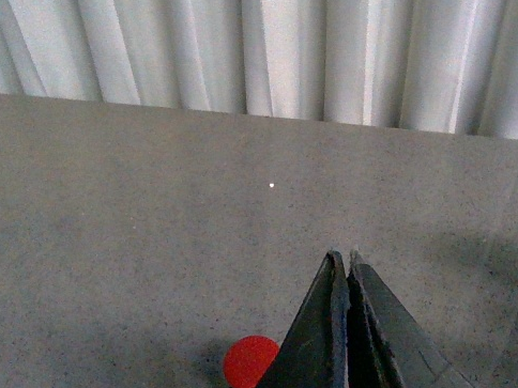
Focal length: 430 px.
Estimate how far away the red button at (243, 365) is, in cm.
25.4
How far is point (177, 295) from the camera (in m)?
0.41
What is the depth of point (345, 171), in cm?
60.4
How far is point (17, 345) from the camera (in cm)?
35.7
